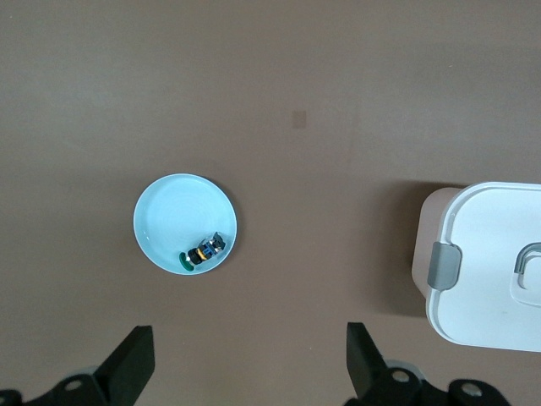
Input: Say the depth of the spot at pixel <30, 30>. No need to be exact. Tell me briefly.
Output: Somewhere near 22 in.
Input: How far would I have to move to get from the spot at pixel <385, 316> to the spot at pixel <256, 195> in a straight line? No need to be exact. Tell me briefly.
Output: Close to 13 in.
Input: Which one is more in the foreground, the spot at pixel <45, 112> or the spot at pixel <525, 196>? Tell me briefly.
Output: The spot at pixel <525, 196> sits closer.
